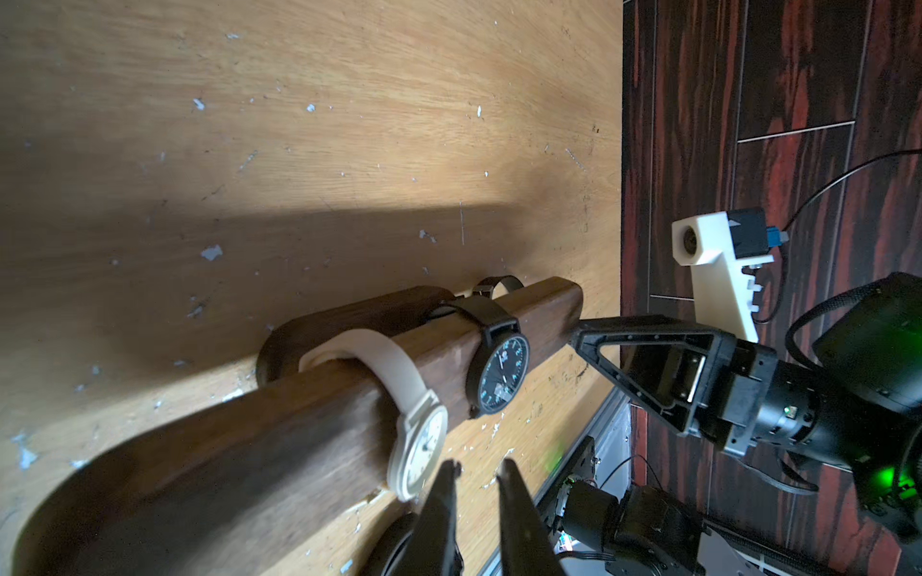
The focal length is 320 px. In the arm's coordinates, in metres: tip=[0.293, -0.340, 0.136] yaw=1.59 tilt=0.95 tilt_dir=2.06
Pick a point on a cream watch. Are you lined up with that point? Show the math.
Cream watch: pixel (418, 448)
Spot straight below the gripper: (410, 441)
Gap right in the image ≈ 0.004 m
Gap up in the image ≈ -0.005 m
Image right, in the arm's axes = (cos(yaw), sin(yaw)) = (cos(1.59), sin(1.59)) = (-0.019, 1.000)
Image up, in the arm's axes = (-sin(yaw), cos(yaw)) = (-1.000, -0.019)
Move = gap right × image right + gap up × image up = 0.004 × (-0.019, 1.000) + (-0.005) × (-1.000, -0.019) = (0.005, 0.004) m
Goal = tip + move = (0.293, -0.340) + (0.005, 0.004) = (0.298, -0.336) m
Length of the move = √(0.005² + 0.004²) = 0.006 m
Lined up (within 0.02 m)? 0.006 < 0.02, so yes
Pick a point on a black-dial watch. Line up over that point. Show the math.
Black-dial watch: pixel (498, 375)
Spot straight below the gripper: (410, 441)
Gap right in the image ≈ 0.051 m
Gap up in the image ≈ 0.009 m
Image right, in the arm's axes = (cos(yaw), sin(yaw)) = (cos(1.59), sin(1.59)) = (-0.019, 1.000)
Image up, in the arm's axes = (-sin(yaw), cos(yaw)) = (-1.000, -0.019)
Move = gap right × image right + gap up × image up = 0.051 × (-0.019, 1.000) + 0.009 × (-1.000, -0.019) = (-0.010, 0.051) m
Goal = tip + move = (0.293, -0.340) + (-0.010, 0.051) = (0.283, -0.289) m
Length of the move = √((-0.010)² + 0.051²) = 0.052 m
Lined up before the move (within 0.02 m)? 0.052 ≥ 0.02, so no
